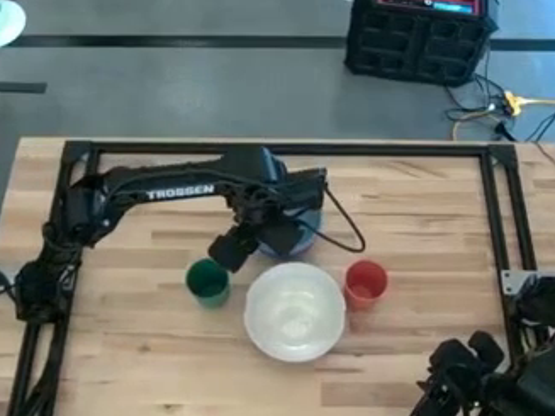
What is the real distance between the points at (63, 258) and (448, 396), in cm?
62.7
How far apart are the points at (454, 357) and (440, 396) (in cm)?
7.9
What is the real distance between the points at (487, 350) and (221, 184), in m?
0.491
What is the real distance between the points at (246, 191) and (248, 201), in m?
0.030
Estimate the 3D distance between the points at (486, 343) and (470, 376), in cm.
8.3
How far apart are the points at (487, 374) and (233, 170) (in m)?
0.467
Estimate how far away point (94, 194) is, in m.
0.758
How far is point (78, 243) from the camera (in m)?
0.750
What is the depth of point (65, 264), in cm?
84.6
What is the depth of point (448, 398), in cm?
82.4
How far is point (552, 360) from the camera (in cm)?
66.7
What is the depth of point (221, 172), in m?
0.749
